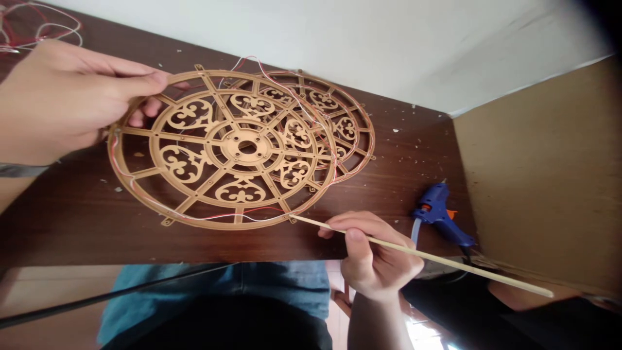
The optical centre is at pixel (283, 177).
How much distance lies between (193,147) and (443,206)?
1.342 feet

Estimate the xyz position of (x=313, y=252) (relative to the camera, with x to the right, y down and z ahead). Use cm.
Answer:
(5.2, 17.6, 27.5)

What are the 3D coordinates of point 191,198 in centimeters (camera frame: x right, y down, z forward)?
(-10.1, 3.1, 17.2)

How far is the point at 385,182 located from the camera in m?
0.272

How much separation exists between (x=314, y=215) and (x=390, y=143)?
23.6cm

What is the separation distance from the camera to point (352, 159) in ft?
0.897

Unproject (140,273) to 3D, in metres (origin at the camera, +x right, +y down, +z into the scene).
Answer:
(-0.257, 0.227, 0.282)

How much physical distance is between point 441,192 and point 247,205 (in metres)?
0.331

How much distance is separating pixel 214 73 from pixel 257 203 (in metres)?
0.224

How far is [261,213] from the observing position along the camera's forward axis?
0.210m

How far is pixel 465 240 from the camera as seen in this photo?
25.8 centimetres

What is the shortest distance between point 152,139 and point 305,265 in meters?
0.405

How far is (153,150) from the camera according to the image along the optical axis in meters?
0.168

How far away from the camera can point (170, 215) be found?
0.542 ft

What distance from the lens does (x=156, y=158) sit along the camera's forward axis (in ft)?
0.550

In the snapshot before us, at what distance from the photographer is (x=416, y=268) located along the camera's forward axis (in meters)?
0.139

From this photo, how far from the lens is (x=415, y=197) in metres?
0.280

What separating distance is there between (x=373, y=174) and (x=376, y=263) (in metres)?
0.176
